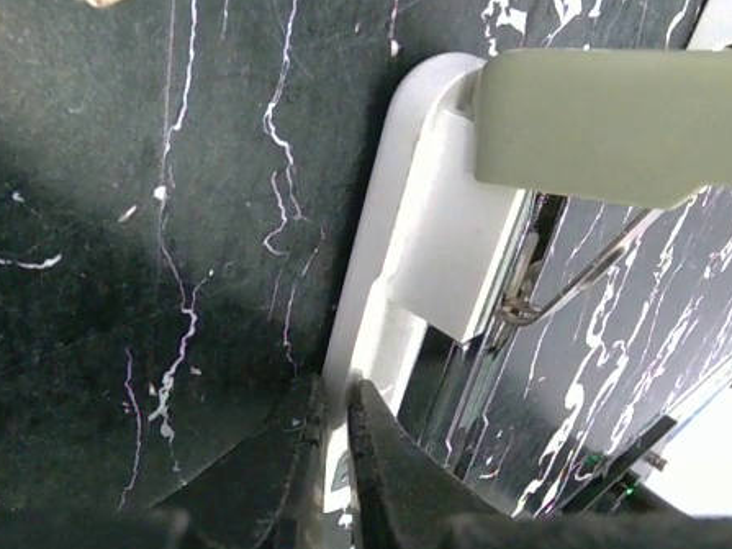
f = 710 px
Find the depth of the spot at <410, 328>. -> The depth is 15.2 centimeters.
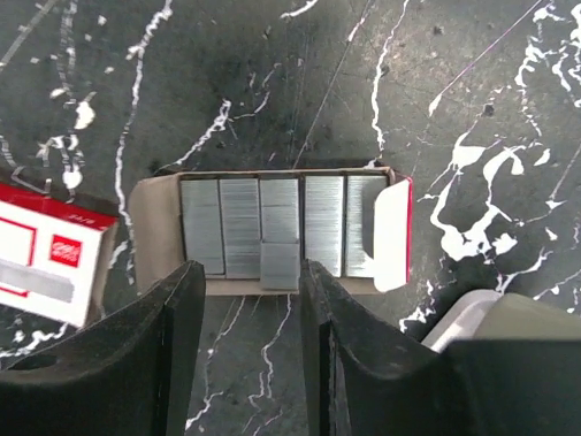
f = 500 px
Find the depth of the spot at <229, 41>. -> The depth is 15.2 centimeters.
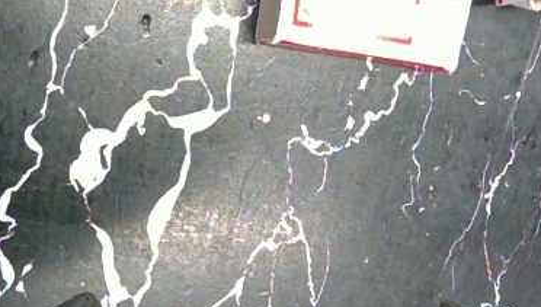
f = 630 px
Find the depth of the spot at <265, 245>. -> The depth is 22.3 centimeters.
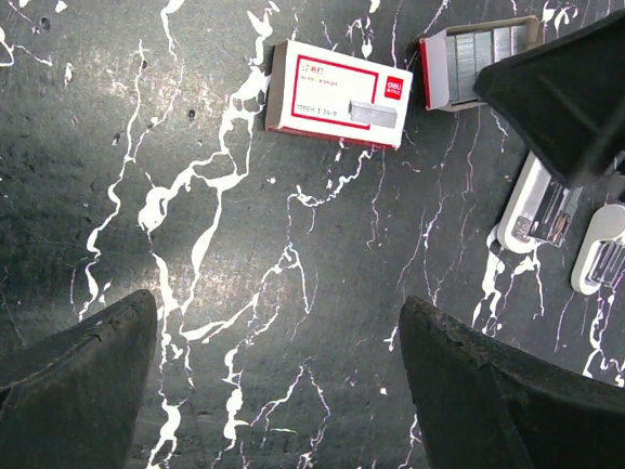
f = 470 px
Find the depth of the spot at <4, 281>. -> The depth is 18.2 centimeters.
